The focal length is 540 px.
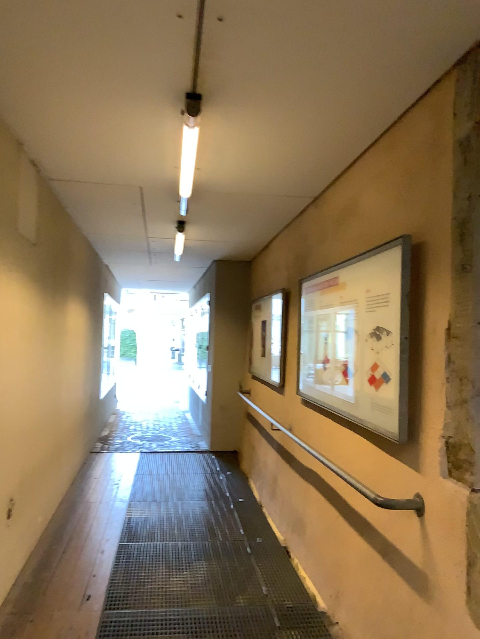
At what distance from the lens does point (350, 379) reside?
2912 millimetres

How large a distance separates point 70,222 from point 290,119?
2.73 metres

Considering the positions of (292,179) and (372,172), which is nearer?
(372,172)

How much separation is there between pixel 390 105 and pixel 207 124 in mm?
869

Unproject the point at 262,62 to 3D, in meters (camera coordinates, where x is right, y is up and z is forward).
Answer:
(0.08, 0.97, 2.02)

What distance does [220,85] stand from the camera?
7.29 ft

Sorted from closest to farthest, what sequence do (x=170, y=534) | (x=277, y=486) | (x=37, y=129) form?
(x=37, y=129), (x=170, y=534), (x=277, y=486)

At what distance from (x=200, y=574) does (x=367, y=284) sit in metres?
2.16

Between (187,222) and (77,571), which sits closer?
(77,571)

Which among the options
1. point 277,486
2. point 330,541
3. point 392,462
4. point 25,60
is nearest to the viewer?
point 25,60

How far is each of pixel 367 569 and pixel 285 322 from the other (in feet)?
7.90

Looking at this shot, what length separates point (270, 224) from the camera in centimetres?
492

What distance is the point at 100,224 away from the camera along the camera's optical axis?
189 inches

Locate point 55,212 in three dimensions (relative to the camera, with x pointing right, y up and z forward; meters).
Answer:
(-1.44, 0.82, 4.16)

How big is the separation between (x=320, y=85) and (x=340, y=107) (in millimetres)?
243

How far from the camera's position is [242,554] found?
12.4 feet

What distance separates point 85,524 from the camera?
13.7 feet

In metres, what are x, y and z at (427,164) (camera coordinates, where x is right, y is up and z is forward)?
(0.77, 0.64, 2.22)

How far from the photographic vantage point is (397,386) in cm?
229

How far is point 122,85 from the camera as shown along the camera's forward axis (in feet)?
7.37

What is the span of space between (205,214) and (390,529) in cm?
296

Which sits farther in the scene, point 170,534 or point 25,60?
point 170,534

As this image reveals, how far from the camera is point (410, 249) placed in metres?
2.31
